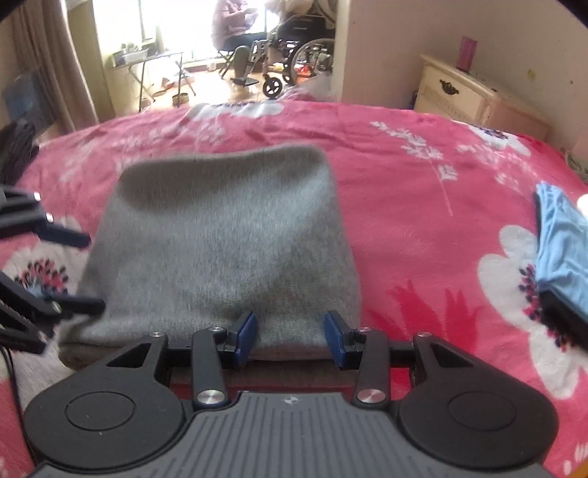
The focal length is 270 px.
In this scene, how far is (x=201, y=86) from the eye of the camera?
6.636 ft

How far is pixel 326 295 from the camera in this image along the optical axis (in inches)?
7.03

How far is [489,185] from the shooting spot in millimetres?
345

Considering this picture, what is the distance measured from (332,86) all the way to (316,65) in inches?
10.37

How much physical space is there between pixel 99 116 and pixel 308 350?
6.643 feet

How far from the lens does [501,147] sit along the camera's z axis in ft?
1.436

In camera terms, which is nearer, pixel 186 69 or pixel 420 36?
pixel 420 36

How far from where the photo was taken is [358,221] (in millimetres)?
285

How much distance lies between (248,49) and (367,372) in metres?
2.084

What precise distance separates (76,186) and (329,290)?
15.83 inches

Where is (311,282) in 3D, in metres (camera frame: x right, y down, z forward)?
(0.013, 0.020, 0.182)

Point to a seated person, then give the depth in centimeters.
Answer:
(235, 26), 181.7 centimeters

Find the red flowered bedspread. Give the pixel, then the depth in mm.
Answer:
(422, 205), 307 mm

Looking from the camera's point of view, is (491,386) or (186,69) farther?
(186,69)

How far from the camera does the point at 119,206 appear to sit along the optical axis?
0.239 m

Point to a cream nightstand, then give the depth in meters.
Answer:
[463,88], 0.734 meters

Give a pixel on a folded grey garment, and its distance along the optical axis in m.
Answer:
[228,235], 0.211 m

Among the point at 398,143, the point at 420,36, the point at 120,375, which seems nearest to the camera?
the point at 120,375

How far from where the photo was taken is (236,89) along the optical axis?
1896mm

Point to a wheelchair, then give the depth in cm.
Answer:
(297,55), 140.0 cm

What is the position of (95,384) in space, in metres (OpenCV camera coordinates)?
(-0.052, 0.035, 0.052)

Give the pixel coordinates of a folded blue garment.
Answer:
(562,250)

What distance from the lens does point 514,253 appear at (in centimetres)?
26.2
